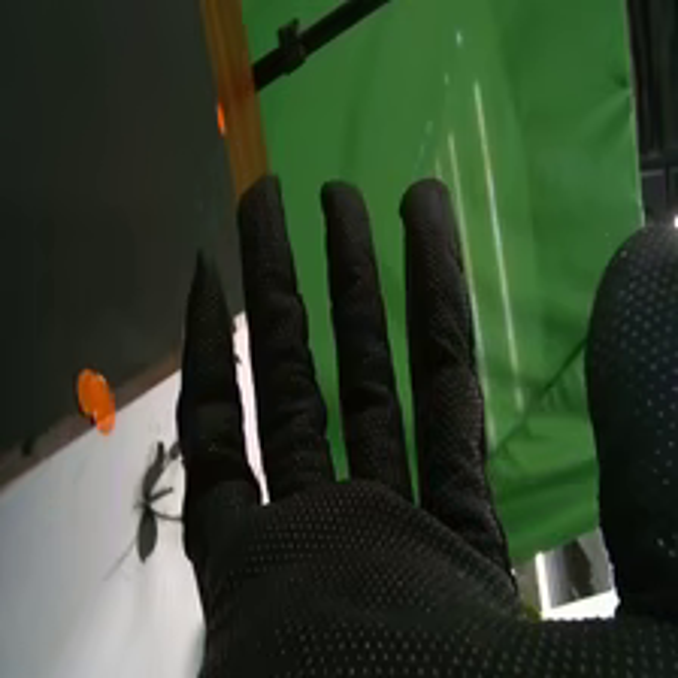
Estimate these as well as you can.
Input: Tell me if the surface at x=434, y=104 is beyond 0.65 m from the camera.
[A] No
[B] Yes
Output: B
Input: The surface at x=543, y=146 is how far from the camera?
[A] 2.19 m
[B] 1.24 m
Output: B
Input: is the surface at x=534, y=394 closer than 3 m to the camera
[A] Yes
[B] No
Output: A
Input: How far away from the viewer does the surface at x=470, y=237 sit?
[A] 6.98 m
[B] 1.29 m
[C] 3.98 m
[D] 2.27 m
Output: B
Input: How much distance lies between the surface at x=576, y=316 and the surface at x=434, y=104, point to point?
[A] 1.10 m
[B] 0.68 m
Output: B
